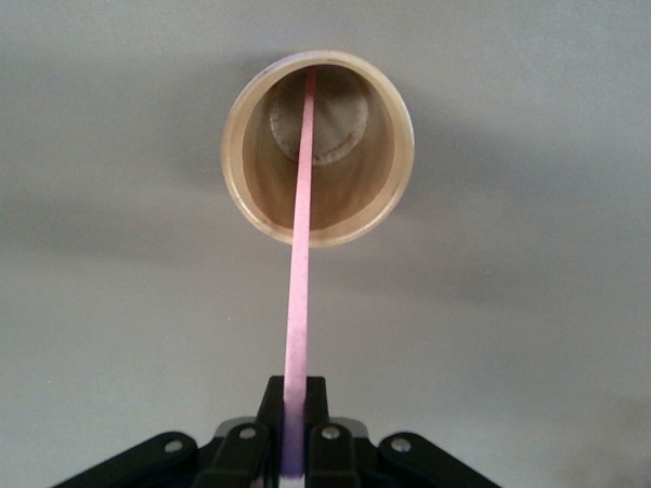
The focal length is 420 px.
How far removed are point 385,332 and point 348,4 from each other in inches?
10.11

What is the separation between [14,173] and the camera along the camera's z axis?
0.30 meters

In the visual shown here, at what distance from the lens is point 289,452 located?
0.416ft

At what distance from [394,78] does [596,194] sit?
0.18 m

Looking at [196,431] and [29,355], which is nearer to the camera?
[29,355]

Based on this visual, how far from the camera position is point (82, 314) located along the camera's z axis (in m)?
0.36

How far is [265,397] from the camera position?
0.14m

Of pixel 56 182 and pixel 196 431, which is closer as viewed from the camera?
pixel 56 182

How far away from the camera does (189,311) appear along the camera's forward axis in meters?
0.36

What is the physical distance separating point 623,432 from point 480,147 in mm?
360

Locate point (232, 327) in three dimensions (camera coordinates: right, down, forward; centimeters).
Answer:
(-8.1, 7.3, 36.5)

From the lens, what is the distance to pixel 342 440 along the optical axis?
11.4 centimetres

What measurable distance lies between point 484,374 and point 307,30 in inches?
13.13

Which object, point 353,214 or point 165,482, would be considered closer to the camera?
point 165,482

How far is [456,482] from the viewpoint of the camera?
0.311 feet

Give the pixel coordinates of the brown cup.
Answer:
(316, 147)

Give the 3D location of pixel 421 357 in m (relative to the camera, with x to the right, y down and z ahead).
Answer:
(0.089, 0.105, 0.385)

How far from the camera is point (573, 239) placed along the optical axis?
33.7 centimetres
